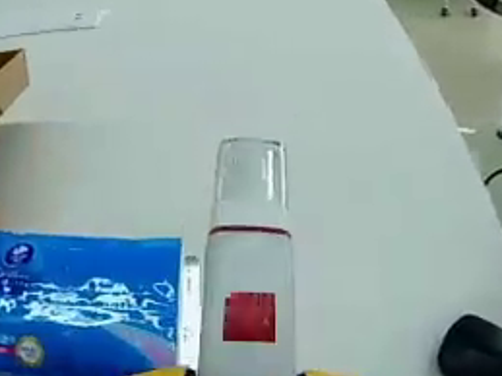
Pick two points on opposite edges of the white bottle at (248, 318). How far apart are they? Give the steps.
Real size ≈ 2.4 cm
Edges: (202, 318), (293, 318)
Size in the image = 293 - 202 = 91 px
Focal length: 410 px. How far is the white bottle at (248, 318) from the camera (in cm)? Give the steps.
Distance from the camera = focal length × real size / size in the image = 410 × 2.4 / 91 = 10.8 cm
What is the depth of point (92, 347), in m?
0.207
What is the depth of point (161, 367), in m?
0.207
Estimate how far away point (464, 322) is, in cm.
26.5
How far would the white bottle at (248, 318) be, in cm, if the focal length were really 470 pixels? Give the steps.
Distance from the camera = focal length × real size / size in the image = 470 × 2.4 / 91 = 12.4 cm
